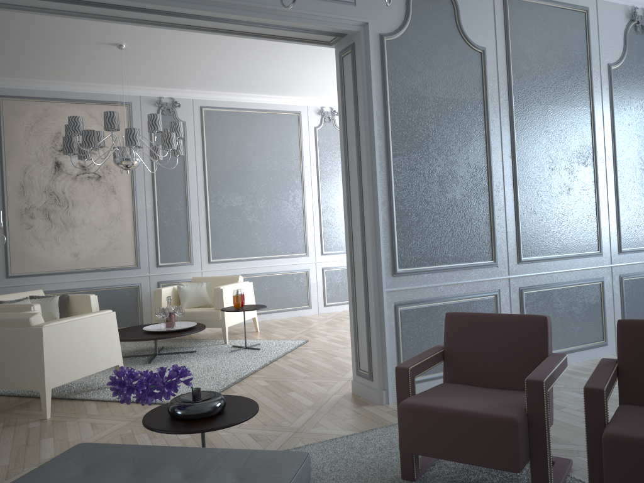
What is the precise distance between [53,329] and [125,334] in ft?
4.56

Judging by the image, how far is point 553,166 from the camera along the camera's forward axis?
3923mm

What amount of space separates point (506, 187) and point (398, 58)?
113cm

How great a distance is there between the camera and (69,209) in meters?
5.86

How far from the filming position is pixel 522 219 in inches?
149

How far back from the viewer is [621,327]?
83.3 inches

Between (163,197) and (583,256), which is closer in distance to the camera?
(583,256)

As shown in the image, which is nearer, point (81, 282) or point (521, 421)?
point (521, 421)

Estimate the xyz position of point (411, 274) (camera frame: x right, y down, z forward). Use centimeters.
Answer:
(54, 26, 336)

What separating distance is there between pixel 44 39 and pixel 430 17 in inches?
126

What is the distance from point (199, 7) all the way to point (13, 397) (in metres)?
2.93

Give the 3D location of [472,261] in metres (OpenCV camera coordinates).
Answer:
(0.97, 0.19, 3.57)

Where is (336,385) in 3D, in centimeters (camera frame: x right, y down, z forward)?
(10, 103, 371)

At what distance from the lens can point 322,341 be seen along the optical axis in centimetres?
529

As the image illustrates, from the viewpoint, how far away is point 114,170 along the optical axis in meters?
6.07

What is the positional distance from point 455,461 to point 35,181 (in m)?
5.24

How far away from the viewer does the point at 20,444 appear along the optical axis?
9.54ft

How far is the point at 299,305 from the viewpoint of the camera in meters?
7.00

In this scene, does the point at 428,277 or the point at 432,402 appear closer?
the point at 432,402

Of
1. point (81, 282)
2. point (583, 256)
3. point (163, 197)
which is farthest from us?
point (163, 197)

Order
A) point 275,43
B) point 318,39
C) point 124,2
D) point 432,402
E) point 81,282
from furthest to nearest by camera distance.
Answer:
point 81,282 > point 275,43 > point 318,39 > point 124,2 > point 432,402

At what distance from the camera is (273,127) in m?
6.91

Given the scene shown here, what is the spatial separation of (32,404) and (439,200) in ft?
9.68
